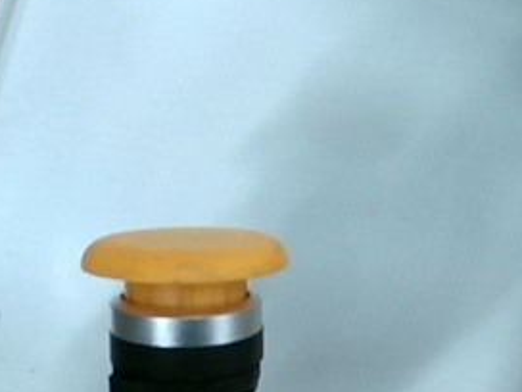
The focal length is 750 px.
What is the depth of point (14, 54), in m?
0.184
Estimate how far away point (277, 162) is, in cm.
19.7
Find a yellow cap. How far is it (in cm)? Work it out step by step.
Position in the image: (177, 269)
Edge pixels: (93, 273), (283, 267)
Size in the image = √((283 - 93)² + (273 - 267)²) = 190 px
Actual size ≈ 3.6 cm
Distance from the camera = focal length · actual size / size in the image = 750 · 3.6 / 190 = 14.2 cm
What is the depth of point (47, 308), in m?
0.199
